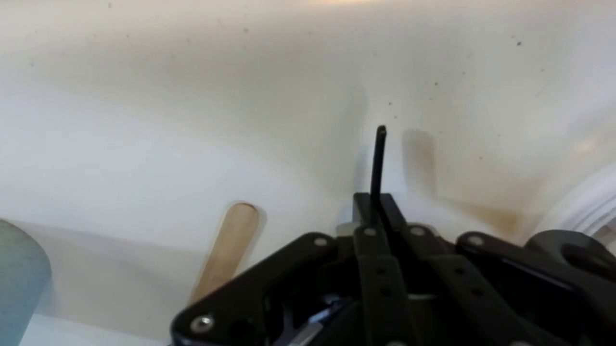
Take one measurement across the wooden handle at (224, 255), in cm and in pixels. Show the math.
Physical size: about 1.5 cm
Opposite edges: (212, 251), (239, 262)
Size in the image = sqrt((239 - 212)^2 + (262 - 251)^2) = 29 px
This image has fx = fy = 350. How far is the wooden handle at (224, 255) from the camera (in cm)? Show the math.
Depth = focal length * physical size / size in the image = 350 * 1.5 / 29 = 18.1 cm
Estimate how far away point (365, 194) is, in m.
0.163
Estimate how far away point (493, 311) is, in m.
0.080
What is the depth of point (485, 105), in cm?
16.2
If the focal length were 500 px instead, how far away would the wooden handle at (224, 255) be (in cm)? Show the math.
Depth = focal length * physical size / size in the image = 500 * 1.5 / 29 = 25.9 cm
